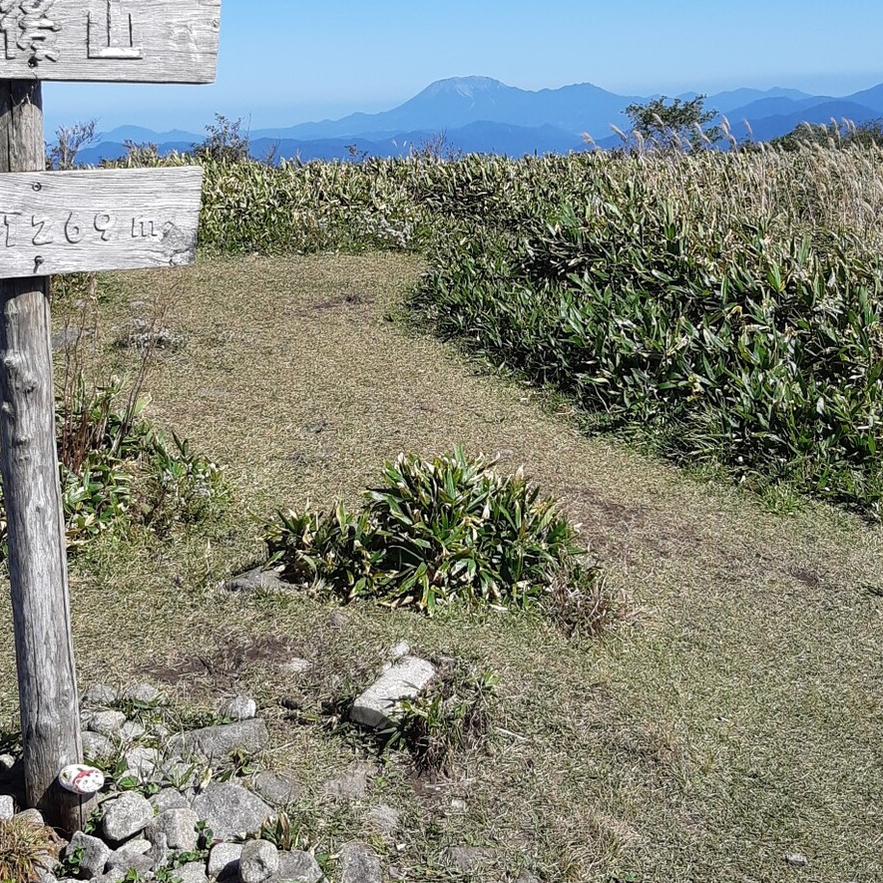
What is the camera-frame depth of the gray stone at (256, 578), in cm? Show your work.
Edge pixels: (225, 587), (296, 587)
True span across the view ≈ 32.7 cm
Apparent span = 296 - 225 = 71 px
Focal length ≈ 1290 px
Distance from the camera = focal length * true span / apparent span = 1290 * 32.7 / 71 = 594.1 cm
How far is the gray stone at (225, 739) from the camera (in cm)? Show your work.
Edge pixels: (171, 751), (268, 735)
True span across the view ≈ 34.9 cm
Apparent span = sqrt((268 - 171)^2 + (751 - 735)^2) = 98 px
Distance from the camera = focal length * true span / apparent span = 1290 * 34.9 / 98 = 459.4 cm
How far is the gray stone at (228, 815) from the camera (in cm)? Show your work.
Edge pixels: (195, 812), (274, 812)
True span across the view ≈ 25.4 cm
Apparent span = 274 - 195 = 79 px
Distance from the camera = focal length * true span / apparent span = 1290 * 25.4 / 79 = 414.8 cm
